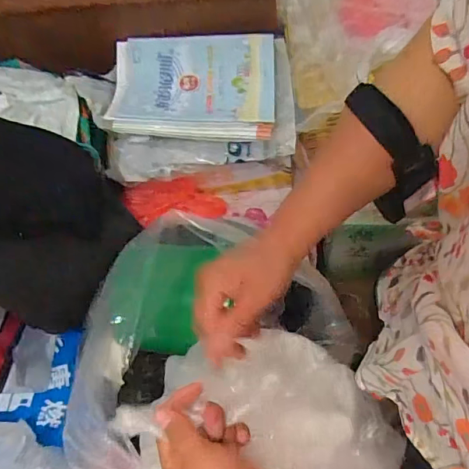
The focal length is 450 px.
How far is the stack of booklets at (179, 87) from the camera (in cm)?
88.4
